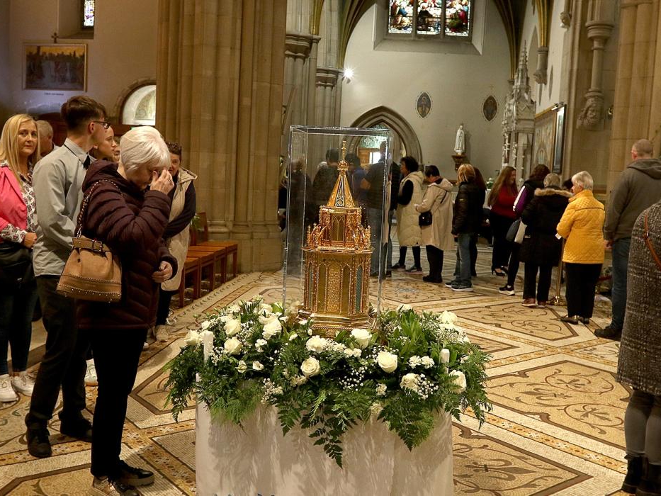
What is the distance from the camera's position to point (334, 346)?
9.34 ft

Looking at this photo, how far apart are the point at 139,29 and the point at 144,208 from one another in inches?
570

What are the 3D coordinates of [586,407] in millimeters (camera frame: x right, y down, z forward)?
(1670, 1040, 4782)

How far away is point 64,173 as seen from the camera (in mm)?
3637

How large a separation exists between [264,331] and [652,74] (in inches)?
316

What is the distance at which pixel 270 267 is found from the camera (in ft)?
34.2

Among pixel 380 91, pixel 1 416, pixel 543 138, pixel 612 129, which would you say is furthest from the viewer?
pixel 380 91

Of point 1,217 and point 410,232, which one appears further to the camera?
point 410,232

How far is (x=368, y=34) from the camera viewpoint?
25973 millimetres

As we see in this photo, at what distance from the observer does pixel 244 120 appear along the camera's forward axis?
10.1 metres

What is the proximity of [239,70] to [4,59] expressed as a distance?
894 cm

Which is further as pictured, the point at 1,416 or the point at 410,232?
the point at 410,232

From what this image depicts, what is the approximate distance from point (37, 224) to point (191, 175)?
1.78 meters

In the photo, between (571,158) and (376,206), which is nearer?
(376,206)

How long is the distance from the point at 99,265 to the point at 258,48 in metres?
7.85

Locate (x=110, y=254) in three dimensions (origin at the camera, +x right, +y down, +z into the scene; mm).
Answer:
(-859, 23, 2881)

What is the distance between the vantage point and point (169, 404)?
4509 mm

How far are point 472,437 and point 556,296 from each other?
16.4 feet

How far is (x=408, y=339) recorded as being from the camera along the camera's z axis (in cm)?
300

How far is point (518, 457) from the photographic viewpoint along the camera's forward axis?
389cm

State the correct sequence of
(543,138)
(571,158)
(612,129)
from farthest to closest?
(543,138), (571,158), (612,129)

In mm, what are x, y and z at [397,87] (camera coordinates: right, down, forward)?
(2383, -5681, 26057)

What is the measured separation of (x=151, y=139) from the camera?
2938 millimetres
